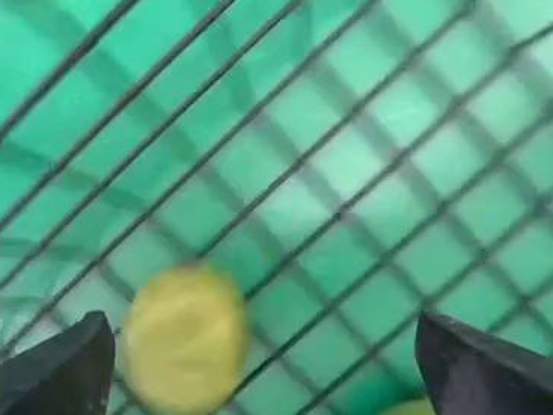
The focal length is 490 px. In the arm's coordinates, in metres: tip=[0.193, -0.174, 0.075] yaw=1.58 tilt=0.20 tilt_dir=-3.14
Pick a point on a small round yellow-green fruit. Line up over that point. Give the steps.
Small round yellow-green fruit: at (184, 326)
Spot straight below the gripper: (250, 261)
Error right in the image ≈ -0.024 m
Error up in the image ≈ -0.013 m
Image right, in the arm's axes = (cos(yaw), sin(yaw)) = (cos(1.58), sin(1.58)) = (-0.009, 1.000)
Image up, in the arm's axes = (-sin(yaw), cos(yaw)) = (-1.000, -0.009)
Move = error right · image right + error up · image up = -0.024 · (-0.009, 1.000) + (-0.013) · (-1.000, -0.009) = (0.013, -0.024) m
New position = tip + move = (0.193, -0.174) + (0.013, -0.024) = (0.206, -0.198) m
Length of the move = √(0.013² + (-0.024)²) = 0.027 m
Lined up already (within 0.02 m)? 0.027 ≥ 0.02, so no
